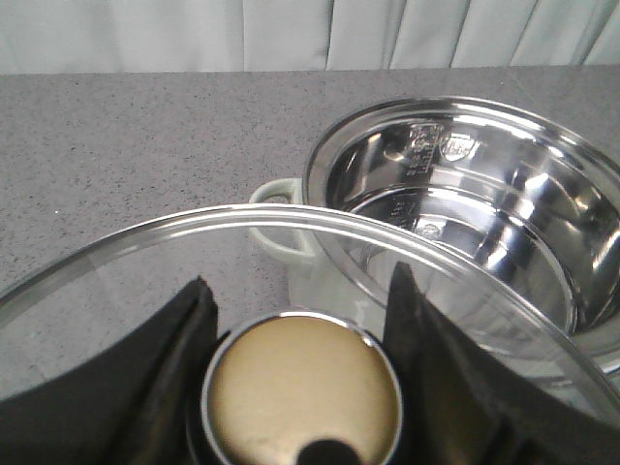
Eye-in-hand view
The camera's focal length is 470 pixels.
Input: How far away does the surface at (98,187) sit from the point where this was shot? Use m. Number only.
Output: 0.486
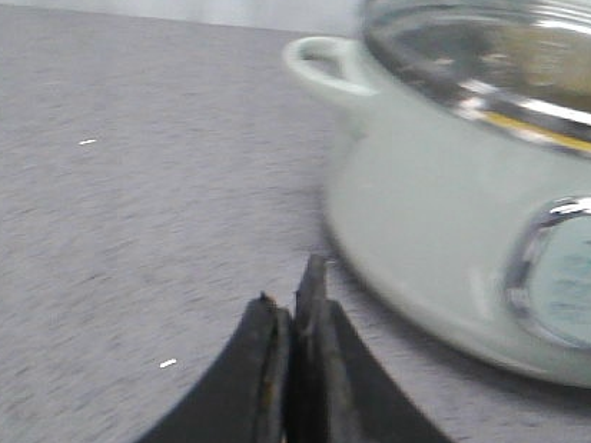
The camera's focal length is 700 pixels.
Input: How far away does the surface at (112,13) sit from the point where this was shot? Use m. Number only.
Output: 0.730
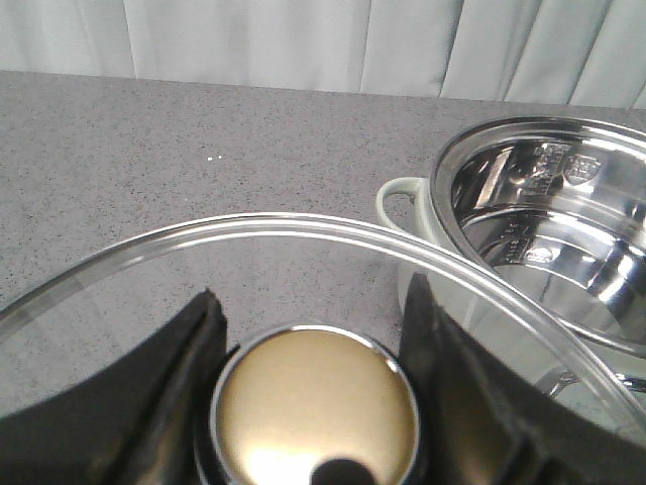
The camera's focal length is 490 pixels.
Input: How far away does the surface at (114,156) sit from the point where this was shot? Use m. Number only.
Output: 0.569
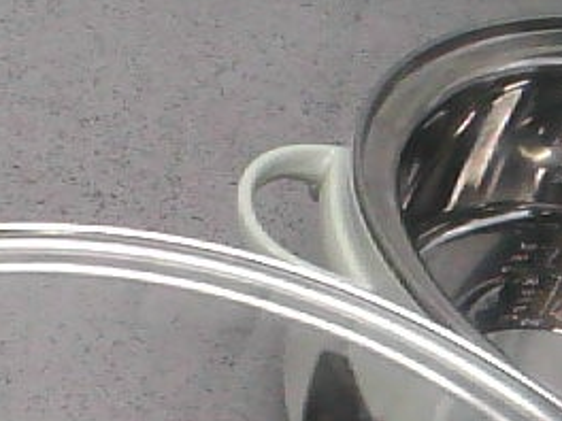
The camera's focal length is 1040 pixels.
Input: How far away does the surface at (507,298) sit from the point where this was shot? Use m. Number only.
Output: 0.462
